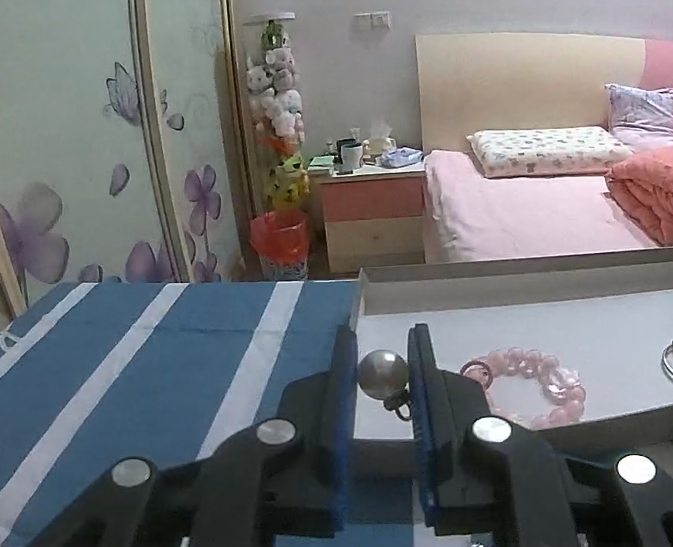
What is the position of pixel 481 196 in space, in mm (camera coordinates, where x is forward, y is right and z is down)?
(1554, 496, -261)

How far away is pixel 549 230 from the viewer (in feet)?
4.114

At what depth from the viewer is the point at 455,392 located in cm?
9.3

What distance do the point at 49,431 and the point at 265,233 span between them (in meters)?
1.708

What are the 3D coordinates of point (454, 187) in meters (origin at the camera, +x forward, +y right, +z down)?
(1.663, 0.428, -0.308)

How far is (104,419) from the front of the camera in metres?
0.307

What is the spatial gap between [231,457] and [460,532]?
0.040 metres

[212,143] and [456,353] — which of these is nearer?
[456,353]

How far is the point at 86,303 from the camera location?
48.0 centimetres

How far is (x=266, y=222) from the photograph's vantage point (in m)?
2.047

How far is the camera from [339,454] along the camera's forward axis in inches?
3.11

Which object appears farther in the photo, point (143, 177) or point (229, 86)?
point (229, 86)

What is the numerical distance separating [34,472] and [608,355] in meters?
0.415

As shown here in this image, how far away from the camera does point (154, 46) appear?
1.366 metres

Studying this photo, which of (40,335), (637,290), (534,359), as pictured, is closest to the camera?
(534,359)

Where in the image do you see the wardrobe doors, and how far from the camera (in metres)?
(22, 46), 0.797 metres

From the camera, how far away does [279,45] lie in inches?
74.73

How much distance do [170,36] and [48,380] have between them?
1.501 meters
